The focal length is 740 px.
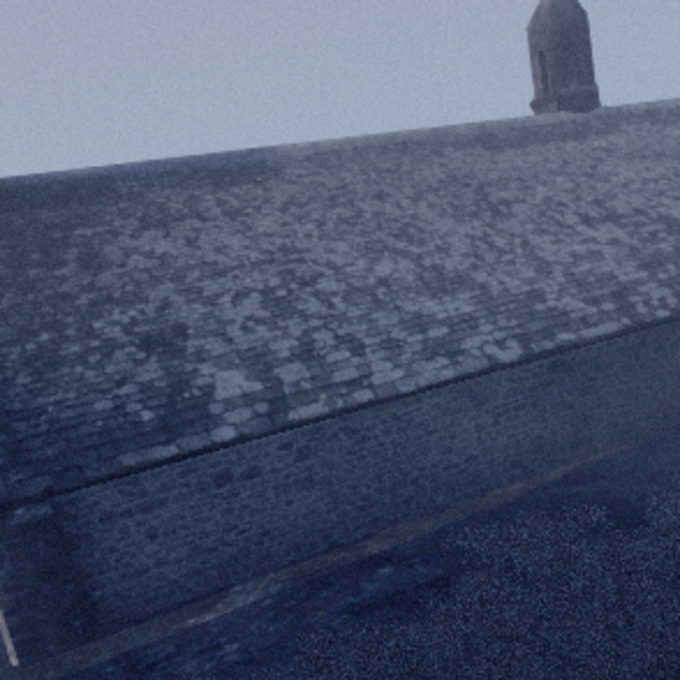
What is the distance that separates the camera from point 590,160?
23.9 m

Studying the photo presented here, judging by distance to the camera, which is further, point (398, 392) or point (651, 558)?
point (398, 392)

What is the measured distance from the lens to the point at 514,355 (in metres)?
16.9

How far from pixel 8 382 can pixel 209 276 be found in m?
4.98

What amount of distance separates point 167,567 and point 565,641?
305 inches

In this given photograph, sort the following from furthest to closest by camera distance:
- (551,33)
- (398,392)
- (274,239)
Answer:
(551,33) → (274,239) → (398,392)

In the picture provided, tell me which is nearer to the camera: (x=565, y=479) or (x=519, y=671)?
(x=519, y=671)

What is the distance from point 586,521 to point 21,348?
11.6 metres

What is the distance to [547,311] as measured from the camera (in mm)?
18137

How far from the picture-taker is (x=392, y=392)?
51.1 feet

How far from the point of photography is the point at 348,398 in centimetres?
1528

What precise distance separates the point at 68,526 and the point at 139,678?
3263mm

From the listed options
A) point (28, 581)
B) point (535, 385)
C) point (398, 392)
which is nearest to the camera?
point (28, 581)

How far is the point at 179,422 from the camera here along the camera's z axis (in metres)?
14.3

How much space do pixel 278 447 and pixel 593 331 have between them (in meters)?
8.29

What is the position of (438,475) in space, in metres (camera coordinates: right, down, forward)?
(2.21, 3.09, 16.21)

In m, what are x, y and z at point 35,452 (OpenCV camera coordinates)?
(-5.47, 2.10, 13.45)

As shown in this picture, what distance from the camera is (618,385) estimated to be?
18.3 m

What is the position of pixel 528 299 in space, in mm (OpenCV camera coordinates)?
(4665, -896, 18353)

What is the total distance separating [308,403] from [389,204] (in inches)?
294

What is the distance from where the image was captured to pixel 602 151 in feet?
80.2

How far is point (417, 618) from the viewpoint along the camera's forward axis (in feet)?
37.3

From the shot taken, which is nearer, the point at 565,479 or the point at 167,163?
the point at 565,479
